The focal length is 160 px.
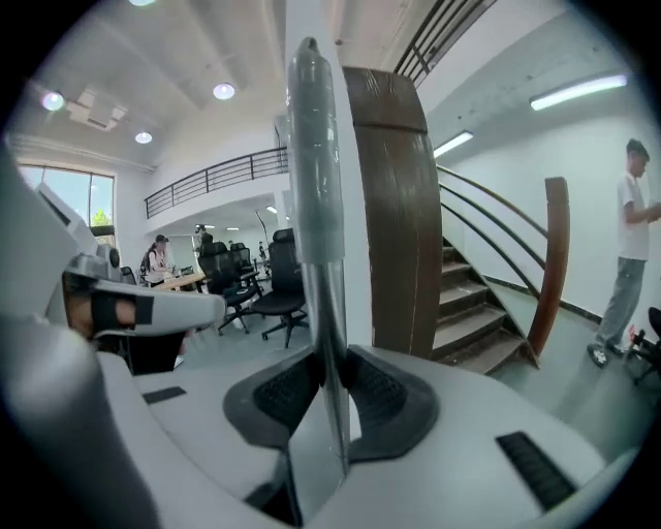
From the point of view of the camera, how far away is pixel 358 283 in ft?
0.75

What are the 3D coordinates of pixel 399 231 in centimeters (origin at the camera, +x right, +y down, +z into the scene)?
(9.8, -5.3, 21.9)

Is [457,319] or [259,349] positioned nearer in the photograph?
[457,319]

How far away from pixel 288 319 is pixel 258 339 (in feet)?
1.66

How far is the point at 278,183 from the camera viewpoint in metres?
3.78

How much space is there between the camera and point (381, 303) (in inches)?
9.45

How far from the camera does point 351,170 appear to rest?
0.639ft

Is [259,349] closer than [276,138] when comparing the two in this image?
Yes

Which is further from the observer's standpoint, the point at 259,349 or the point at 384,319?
the point at 259,349

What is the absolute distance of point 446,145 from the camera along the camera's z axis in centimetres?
173.1

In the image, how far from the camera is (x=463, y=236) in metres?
2.51

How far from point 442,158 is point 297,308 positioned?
4.00m

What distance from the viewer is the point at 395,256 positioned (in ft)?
0.74

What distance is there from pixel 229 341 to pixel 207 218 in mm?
5074

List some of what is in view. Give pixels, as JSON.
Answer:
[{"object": "staircase", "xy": [477, 330]}, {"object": "wooden newel post", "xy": [553, 263]}]

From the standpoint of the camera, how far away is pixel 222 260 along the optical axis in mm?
1894

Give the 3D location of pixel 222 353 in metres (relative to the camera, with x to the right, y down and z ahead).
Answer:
(-1.236, 0.962, 1.373)

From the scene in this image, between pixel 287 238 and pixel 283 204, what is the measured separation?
273.3 centimetres
